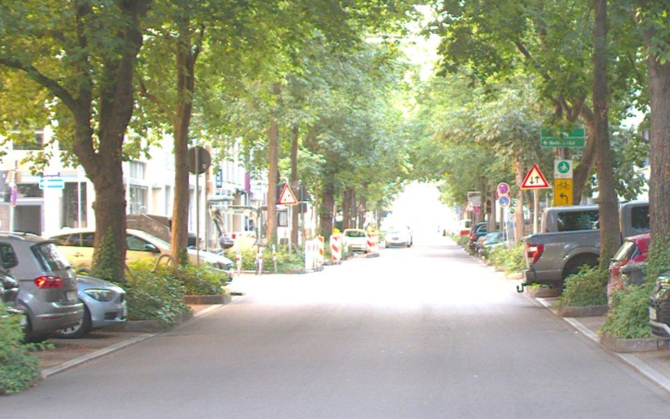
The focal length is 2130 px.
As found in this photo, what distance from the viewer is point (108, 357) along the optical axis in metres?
26.7

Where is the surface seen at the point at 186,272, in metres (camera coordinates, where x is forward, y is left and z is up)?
(38.14, 2.65, -1.11)

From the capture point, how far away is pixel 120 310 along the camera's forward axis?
3161 cm

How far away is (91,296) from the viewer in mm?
29564

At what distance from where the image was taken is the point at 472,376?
2245cm

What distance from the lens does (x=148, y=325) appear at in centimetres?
3360

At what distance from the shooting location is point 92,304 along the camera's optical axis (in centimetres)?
2960

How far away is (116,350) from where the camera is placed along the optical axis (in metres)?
28.0

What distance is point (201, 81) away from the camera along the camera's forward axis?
150 ft

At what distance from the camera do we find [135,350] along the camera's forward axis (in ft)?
93.6

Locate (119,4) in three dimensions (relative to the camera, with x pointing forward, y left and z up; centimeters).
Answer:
(2896, 290, 274)

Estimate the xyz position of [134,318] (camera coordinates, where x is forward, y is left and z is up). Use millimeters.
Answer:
(31814, 2975, -1610)
